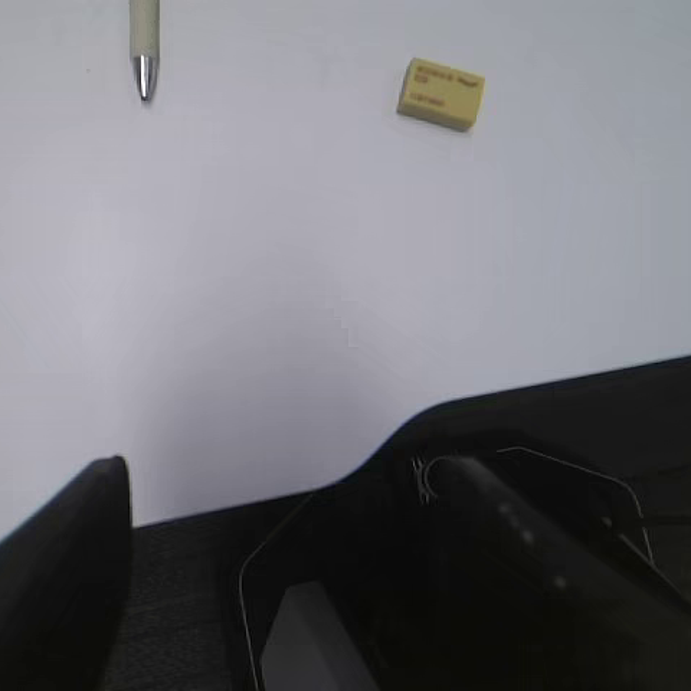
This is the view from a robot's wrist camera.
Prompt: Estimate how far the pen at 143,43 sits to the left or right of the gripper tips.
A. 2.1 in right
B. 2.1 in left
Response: B

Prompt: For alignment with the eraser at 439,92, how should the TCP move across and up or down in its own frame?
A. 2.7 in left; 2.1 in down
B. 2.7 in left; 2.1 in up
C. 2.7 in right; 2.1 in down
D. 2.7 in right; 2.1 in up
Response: D

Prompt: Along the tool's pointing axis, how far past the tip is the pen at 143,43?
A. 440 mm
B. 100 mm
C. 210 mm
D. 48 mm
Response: C

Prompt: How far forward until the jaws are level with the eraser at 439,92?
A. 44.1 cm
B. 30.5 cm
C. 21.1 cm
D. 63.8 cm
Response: C

